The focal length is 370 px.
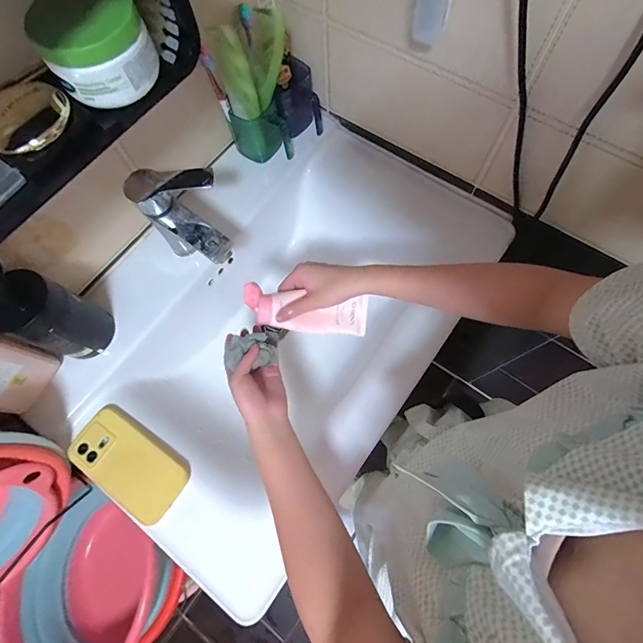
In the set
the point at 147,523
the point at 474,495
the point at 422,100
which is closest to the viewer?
the point at 474,495

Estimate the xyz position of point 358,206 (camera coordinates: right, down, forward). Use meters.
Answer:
(0.070, -0.220, 0.708)

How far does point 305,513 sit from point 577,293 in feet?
1.159

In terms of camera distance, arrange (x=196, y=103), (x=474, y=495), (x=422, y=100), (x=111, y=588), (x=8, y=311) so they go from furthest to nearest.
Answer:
(x=111, y=588)
(x=196, y=103)
(x=422, y=100)
(x=8, y=311)
(x=474, y=495)

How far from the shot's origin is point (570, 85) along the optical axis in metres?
0.420

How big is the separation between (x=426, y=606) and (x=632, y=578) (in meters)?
0.132

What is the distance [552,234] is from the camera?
595mm

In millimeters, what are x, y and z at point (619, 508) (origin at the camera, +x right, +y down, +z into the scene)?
(149, 93, 186)

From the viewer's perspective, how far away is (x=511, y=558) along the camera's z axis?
19.7 cm

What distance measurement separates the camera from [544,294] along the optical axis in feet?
1.267

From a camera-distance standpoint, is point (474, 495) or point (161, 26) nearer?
point (474, 495)

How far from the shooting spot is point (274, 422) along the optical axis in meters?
0.441

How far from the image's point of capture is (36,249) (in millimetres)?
476

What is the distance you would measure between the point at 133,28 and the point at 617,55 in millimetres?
467

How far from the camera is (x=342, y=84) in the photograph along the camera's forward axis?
2.014 feet

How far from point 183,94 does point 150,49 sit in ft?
1.140

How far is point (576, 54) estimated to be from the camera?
397 millimetres

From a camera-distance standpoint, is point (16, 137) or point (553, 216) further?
point (553, 216)

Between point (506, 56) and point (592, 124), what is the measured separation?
0.423 feet

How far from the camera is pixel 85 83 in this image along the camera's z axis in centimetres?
32.8

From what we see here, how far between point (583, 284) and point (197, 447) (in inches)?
21.25

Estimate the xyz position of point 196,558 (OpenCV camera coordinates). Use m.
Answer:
(-0.164, 0.312, 0.488)

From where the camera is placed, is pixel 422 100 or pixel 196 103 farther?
pixel 196 103
